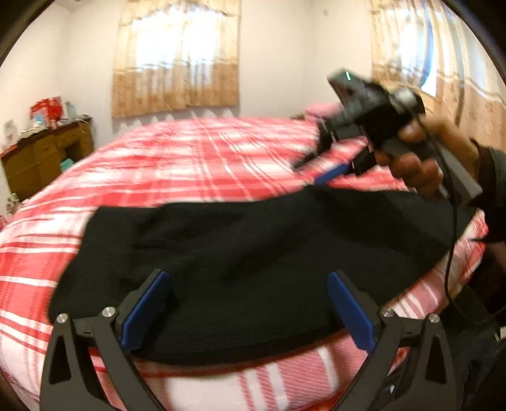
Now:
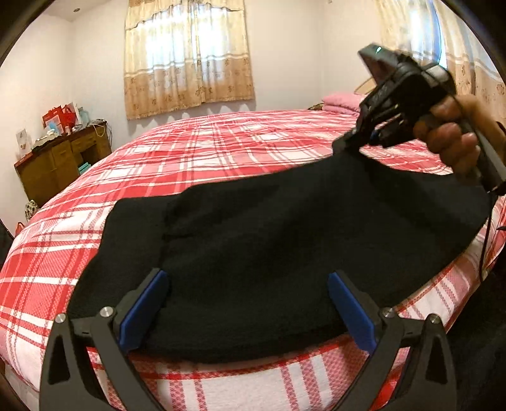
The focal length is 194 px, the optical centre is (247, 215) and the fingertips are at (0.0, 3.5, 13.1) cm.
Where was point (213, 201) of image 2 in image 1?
[182, 214]
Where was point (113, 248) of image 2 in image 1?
[89, 254]
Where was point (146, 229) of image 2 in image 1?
[121, 237]
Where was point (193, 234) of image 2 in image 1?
[164, 246]
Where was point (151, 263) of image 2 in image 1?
[125, 271]
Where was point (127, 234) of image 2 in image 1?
[103, 241]
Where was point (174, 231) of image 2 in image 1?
[147, 242]
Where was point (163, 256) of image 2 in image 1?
[135, 265]
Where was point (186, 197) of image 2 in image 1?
[158, 209]
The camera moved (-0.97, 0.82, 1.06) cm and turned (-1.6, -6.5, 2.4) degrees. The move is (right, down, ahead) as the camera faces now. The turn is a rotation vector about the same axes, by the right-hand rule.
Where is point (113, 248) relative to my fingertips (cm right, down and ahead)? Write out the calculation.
Same point in image 1: (89, 254)
Lens distortion: too large to triangulate
Depth by eye: about 11.3 cm
Right of the camera: about -9.5 cm
Down from the camera: about 2.3 cm
Offset = (right, down, depth) - fingertips = (-9.5, 2.3, 11.3) - (0.0, 3.5, 13.1) = (-9.5, -1.2, -1.8) cm
Between the fingers? no
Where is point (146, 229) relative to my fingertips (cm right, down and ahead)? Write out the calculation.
Same point in image 1: (121, 237)
Lens distortion: too large to triangulate
Depth by eye: about 13.0 cm
Right of the camera: about -7.4 cm
Down from the camera: about 1.0 cm
Offset = (right, down, depth) - fingertips = (-7.4, 1.0, 13.0) - (0.0, 3.5, 13.1) = (-7.4, -2.5, -0.1) cm
Between the fingers? no
